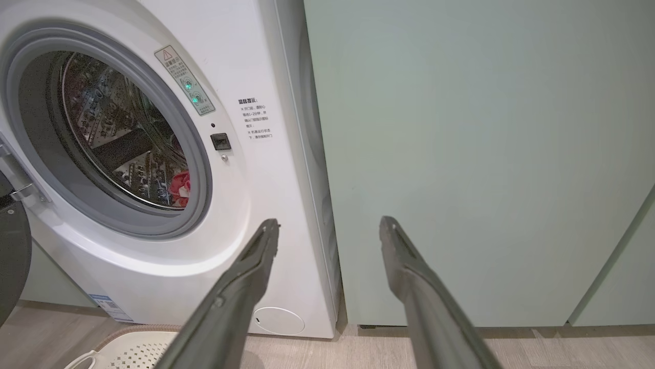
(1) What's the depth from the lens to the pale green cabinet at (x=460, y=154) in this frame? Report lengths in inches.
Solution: 11.4 inches.
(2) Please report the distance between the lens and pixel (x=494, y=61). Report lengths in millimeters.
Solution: 236 millimeters.
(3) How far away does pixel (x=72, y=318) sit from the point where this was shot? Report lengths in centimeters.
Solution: 72.8 centimeters.
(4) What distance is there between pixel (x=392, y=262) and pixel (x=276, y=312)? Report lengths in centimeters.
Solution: 49.0 centimeters.
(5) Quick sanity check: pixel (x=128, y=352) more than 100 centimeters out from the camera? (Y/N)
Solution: N.
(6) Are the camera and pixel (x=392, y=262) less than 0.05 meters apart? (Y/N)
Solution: N.
